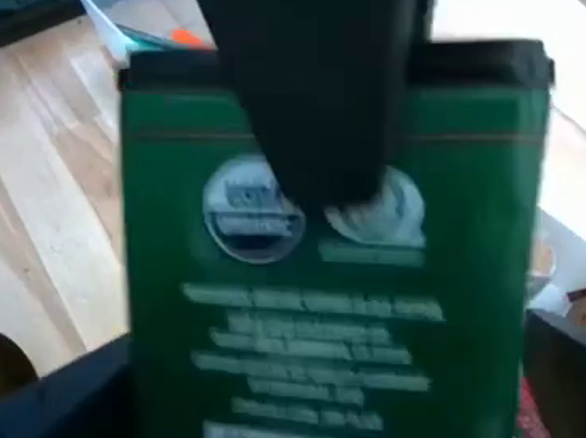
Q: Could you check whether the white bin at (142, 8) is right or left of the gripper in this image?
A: Left
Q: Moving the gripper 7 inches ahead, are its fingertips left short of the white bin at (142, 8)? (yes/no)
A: Yes
